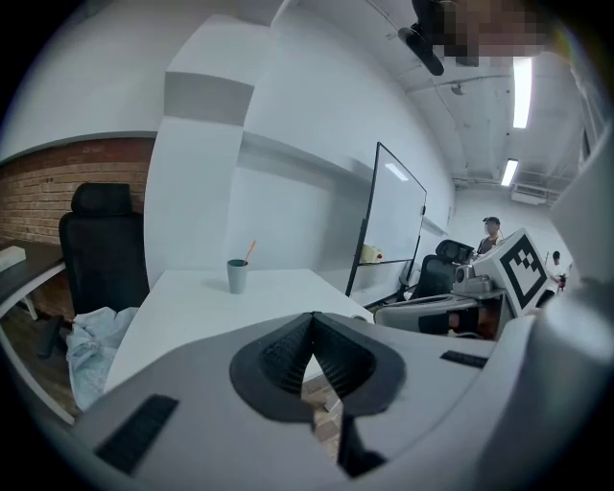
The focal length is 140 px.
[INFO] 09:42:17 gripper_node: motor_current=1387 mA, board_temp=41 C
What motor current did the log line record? The log line recorded a motor current of 1387 mA.
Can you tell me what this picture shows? A wide fisheye view from a gripper shows a bright room with a cup on a white table, office chairs, a whiteboard on a stand and people in the background.
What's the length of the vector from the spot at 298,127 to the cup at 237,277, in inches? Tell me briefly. approx 33.6 inches
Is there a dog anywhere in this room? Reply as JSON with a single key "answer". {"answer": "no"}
